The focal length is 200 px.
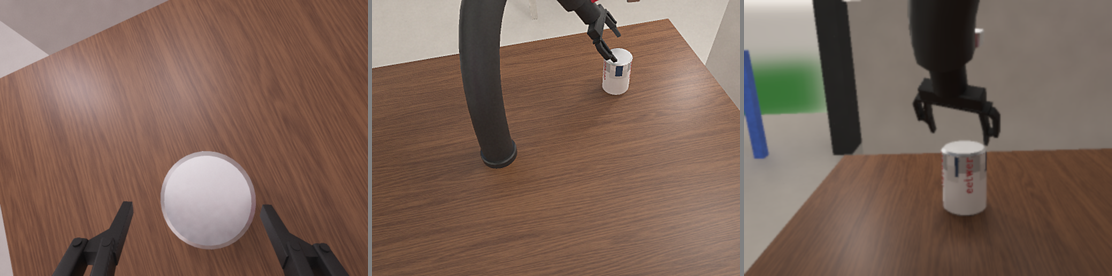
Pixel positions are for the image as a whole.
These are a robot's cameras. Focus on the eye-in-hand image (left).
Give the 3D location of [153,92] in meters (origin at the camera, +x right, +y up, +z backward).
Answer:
(-0.045, 0.066, -0.291)

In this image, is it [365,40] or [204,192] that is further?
[365,40]

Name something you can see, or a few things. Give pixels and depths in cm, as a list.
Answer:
- can (208,200): 15.1 cm

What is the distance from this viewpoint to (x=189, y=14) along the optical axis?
0.993 ft

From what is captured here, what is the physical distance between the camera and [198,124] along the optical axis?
27.4cm

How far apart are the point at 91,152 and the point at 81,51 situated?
0.166 meters

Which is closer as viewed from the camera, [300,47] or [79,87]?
[300,47]

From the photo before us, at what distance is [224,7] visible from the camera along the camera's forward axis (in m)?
0.296

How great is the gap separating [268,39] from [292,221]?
0.791 feet

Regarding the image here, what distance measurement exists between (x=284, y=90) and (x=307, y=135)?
2.56 inches

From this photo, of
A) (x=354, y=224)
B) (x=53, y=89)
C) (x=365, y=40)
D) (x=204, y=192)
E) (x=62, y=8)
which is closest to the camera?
(x=204, y=192)

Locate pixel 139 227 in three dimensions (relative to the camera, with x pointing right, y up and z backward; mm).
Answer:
(-58, -118, -263)

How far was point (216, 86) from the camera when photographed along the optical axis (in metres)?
0.279

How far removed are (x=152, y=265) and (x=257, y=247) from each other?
0.434ft

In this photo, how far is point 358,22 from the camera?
0.267 m

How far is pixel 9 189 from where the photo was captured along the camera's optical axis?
0.298 metres

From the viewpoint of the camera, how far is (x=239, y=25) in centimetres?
28.9

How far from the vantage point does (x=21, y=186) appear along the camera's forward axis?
29.5 centimetres
